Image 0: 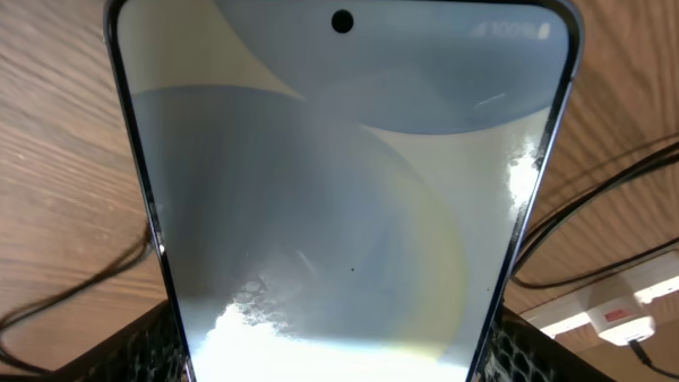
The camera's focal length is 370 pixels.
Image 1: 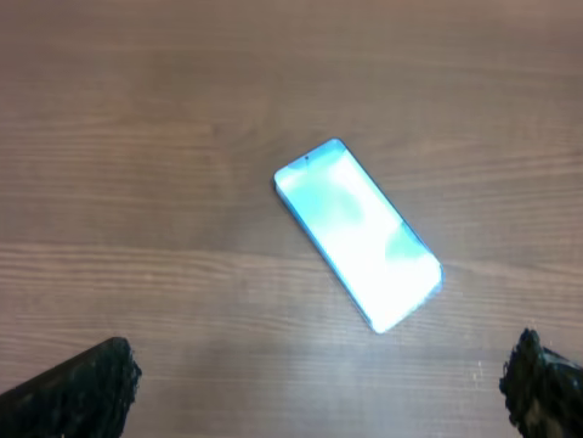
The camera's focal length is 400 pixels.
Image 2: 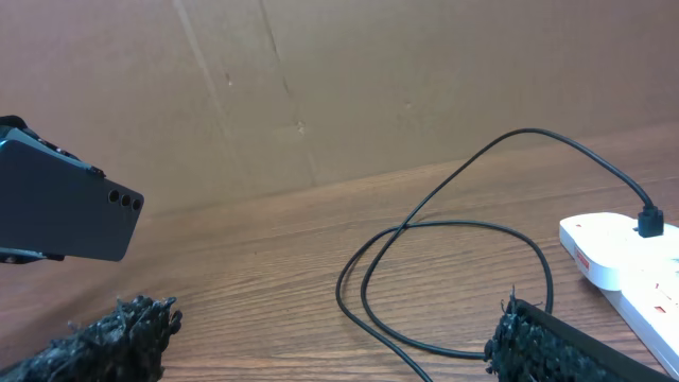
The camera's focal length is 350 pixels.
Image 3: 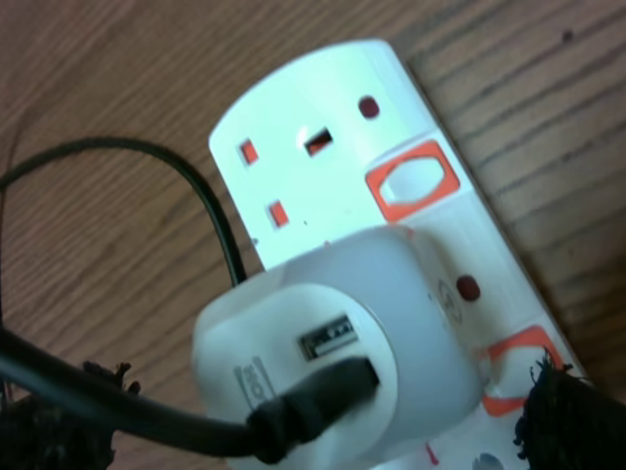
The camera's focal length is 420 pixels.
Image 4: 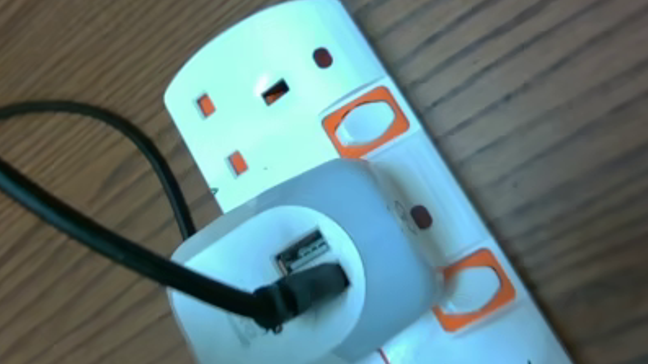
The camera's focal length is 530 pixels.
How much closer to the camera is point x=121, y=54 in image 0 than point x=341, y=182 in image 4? 66 millimetres
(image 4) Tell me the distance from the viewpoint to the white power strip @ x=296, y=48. roughly 164 millimetres
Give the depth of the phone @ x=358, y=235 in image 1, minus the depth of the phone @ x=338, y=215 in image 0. 256 millimetres
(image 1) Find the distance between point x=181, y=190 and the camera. roughly 353 millimetres
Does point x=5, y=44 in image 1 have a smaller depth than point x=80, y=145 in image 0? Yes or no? no
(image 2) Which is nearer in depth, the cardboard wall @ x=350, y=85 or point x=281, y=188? the cardboard wall @ x=350, y=85
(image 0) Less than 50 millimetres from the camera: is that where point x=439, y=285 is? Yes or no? no
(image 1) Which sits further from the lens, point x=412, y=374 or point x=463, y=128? point x=463, y=128
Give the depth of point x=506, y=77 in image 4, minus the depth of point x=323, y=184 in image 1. -172 millimetres
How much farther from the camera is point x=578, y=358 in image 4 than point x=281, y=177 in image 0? 92 millimetres
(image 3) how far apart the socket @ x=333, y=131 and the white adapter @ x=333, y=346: roughly 63 millimetres
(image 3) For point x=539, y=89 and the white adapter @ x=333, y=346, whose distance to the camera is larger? point x=539, y=89
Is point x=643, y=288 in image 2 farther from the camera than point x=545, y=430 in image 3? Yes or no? yes
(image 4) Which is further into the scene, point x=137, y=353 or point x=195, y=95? point x=137, y=353
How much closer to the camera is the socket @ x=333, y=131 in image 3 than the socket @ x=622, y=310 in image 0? 246 millimetres
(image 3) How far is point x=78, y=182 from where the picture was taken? roughly 214 millimetres
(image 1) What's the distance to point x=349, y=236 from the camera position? roughly 328 millimetres
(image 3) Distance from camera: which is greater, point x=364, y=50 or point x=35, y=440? point x=364, y=50
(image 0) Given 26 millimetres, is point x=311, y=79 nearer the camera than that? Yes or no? no
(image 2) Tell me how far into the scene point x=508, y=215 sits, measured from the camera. roughly 428 millimetres
